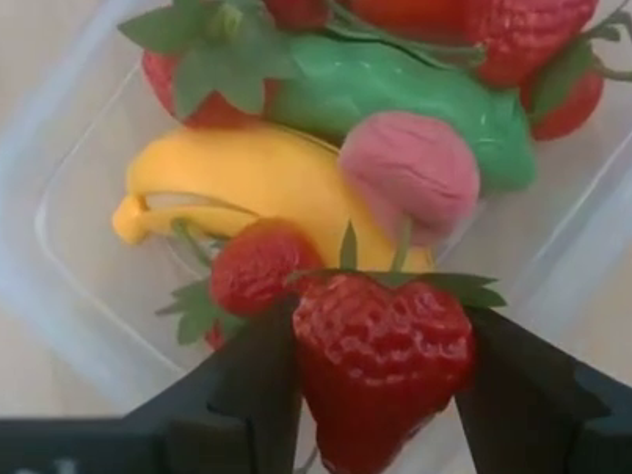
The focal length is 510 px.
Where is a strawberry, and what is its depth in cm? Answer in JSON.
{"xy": [380, 350], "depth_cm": 8.2}
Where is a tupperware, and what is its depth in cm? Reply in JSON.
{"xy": [13, 218], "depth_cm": 16.6}
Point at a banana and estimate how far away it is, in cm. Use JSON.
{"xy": [248, 187], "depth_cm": 12.4}
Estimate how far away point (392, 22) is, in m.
0.13
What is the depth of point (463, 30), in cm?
12.8
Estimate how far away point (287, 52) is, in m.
0.12
